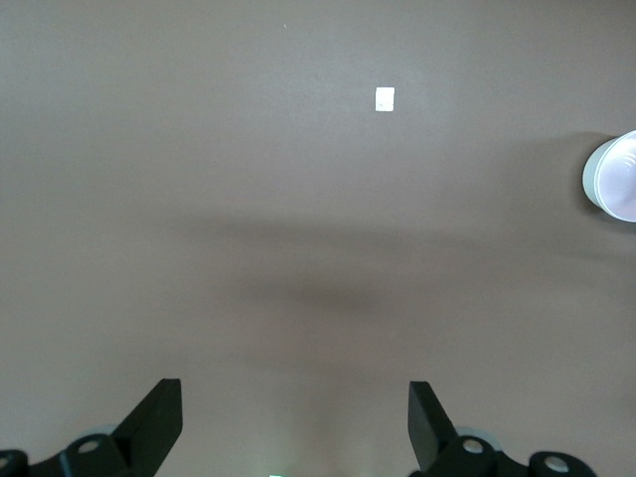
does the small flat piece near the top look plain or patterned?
plain

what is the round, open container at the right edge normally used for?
holding things, like a drink

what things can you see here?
a white cup-like container, a small white square, two black gripper fingers and a grey surface

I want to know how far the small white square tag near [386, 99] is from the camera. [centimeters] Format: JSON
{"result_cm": 52.0}

